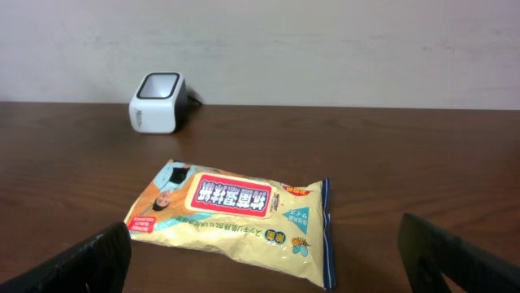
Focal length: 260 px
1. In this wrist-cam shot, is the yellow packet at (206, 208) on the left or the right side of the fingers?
Left
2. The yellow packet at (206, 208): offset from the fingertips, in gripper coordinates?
Left by 0.053 metres; down by 0.101 metres; forward by 0.148 metres
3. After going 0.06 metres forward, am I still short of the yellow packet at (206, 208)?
Yes
